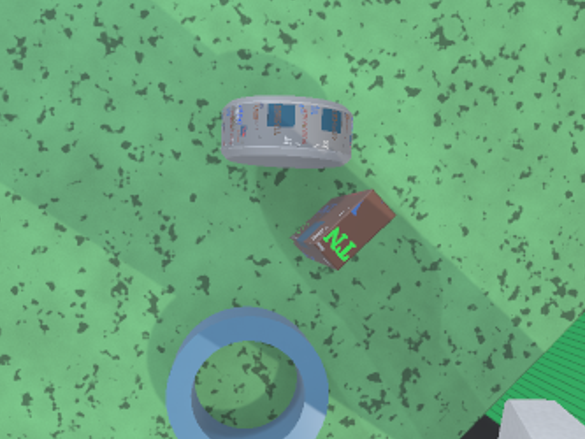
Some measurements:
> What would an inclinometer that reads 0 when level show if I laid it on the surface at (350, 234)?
0 deg
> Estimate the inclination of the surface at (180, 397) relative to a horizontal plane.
0 deg
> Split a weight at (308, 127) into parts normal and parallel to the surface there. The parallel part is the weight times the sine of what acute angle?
12 deg
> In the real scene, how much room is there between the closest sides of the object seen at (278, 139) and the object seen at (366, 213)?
0.8 inches
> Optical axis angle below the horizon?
84 deg
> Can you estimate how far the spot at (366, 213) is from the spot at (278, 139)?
3.0 inches
